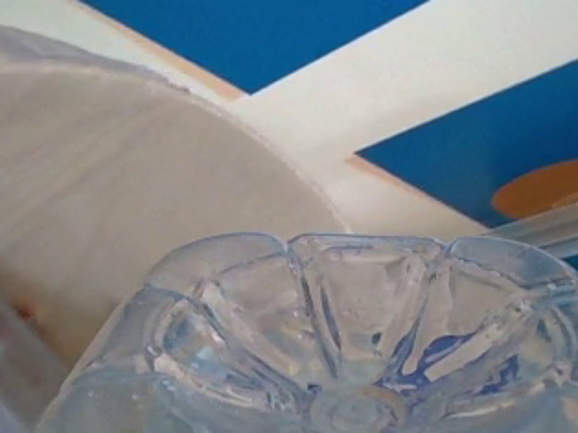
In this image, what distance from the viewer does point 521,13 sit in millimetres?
461

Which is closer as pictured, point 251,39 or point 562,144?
point 251,39

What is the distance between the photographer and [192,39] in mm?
484

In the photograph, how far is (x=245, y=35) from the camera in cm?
48.0

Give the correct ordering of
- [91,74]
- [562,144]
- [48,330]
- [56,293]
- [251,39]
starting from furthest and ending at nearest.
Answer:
[562,144] > [251,39] > [48,330] > [56,293] > [91,74]

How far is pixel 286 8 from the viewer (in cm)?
45.6

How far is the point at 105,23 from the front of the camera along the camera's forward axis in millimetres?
467

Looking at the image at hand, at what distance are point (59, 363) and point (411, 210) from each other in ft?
1.522

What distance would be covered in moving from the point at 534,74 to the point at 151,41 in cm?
27.2

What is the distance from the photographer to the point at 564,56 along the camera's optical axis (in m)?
0.503

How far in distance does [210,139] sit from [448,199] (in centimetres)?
50.1

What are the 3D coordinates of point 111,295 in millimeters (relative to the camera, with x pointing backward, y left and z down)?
(-349, 84, 38)

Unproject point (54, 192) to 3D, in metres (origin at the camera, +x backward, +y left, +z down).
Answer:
(-0.278, 0.087, -0.009)

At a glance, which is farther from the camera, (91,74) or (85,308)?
(85,308)

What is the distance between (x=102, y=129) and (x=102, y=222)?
68 millimetres

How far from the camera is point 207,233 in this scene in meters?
0.302

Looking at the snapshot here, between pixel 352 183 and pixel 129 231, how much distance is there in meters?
0.401

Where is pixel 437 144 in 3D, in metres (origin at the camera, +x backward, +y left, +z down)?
(-0.618, -0.128, -0.061)

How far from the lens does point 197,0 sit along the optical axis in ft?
1.471

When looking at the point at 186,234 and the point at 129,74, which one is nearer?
the point at 129,74

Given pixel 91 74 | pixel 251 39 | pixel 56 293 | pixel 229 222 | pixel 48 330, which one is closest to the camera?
pixel 91 74

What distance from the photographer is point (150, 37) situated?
48.2 cm

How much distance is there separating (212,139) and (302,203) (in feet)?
0.147
